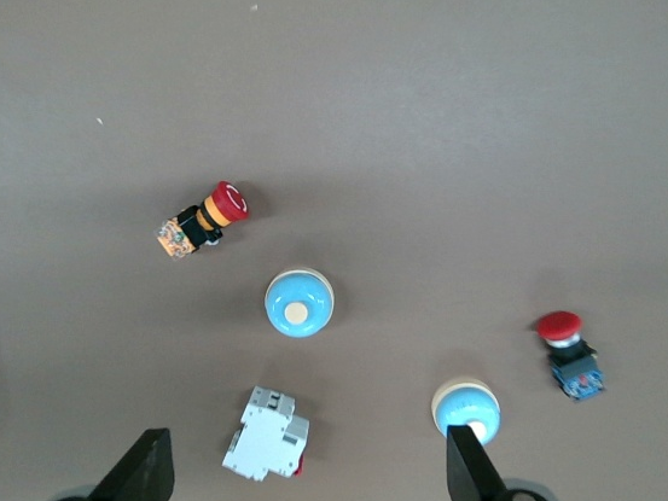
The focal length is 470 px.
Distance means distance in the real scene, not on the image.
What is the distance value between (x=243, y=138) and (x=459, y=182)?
7.65 inches

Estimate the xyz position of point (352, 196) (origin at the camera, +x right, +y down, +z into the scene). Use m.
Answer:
(0.016, -0.048, 0.420)

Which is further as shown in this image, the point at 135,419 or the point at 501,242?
the point at 135,419

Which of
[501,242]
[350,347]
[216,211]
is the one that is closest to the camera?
[216,211]

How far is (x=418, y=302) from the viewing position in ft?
1.440

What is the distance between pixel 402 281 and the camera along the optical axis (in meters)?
0.435

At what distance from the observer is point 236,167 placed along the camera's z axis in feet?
1.376

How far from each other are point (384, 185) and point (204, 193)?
162 millimetres

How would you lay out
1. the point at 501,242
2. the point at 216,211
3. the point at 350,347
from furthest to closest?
the point at 350,347
the point at 501,242
the point at 216,211

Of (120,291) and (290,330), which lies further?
(120,291)

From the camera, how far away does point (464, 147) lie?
0.407 metres

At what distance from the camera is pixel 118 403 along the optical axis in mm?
474

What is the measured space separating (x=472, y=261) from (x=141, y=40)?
347 millimetres

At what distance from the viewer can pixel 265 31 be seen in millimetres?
395

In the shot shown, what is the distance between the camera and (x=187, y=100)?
0.409 meters

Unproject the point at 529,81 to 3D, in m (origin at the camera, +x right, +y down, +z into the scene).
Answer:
(0.165, -0.142, 0.394)

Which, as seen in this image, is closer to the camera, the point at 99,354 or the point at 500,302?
the point at 500,302

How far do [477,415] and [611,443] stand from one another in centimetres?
16.0

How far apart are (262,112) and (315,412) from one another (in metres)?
0.292

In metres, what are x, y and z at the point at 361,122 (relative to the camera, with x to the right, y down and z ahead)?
(0.024, -0.110, 0.407)

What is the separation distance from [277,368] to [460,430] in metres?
0.339

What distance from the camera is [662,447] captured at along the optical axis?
459 millimetres

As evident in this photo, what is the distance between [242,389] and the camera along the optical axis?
465mm
